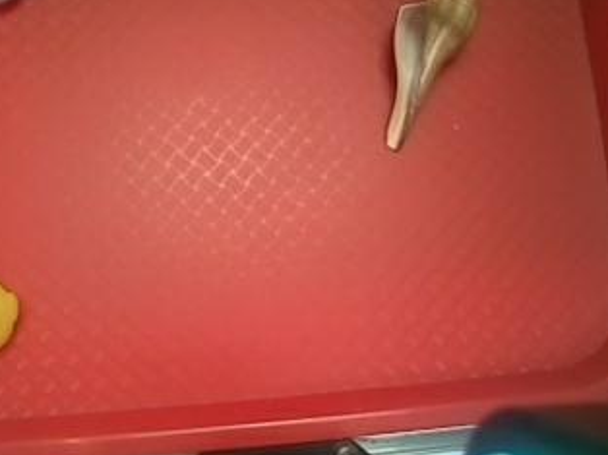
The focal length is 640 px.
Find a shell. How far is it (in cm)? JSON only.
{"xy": [430, 45], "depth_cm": 29.6}
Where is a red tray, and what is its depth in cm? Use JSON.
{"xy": [227, 415], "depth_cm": 28.6}
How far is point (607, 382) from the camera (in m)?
0.284
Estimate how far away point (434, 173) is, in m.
0.303
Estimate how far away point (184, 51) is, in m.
0.302
